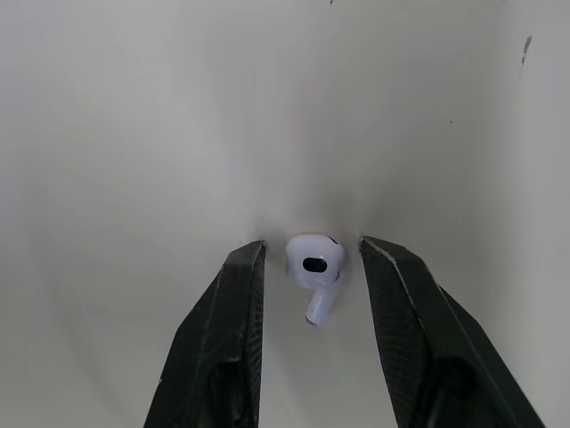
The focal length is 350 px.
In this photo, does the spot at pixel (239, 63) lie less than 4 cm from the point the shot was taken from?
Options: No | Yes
No

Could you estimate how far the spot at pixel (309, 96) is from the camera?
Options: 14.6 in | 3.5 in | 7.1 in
3.5 in

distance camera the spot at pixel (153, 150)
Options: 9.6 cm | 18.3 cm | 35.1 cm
9.6 cm

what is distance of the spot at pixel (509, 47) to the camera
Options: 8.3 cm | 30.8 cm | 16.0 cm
8.3 cm

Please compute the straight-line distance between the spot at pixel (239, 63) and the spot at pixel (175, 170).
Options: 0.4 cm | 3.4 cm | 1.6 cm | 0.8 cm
3.4 cm

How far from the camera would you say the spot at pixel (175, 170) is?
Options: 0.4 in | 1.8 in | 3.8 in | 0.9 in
3.8 in

